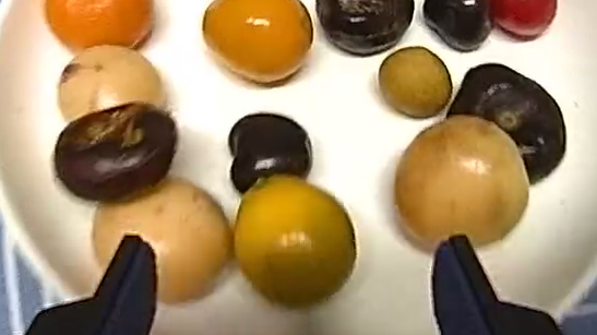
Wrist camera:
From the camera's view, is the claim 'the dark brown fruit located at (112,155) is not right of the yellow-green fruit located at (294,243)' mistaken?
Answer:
no
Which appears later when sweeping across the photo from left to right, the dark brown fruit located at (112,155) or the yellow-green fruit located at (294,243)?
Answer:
the yellow-green fruit
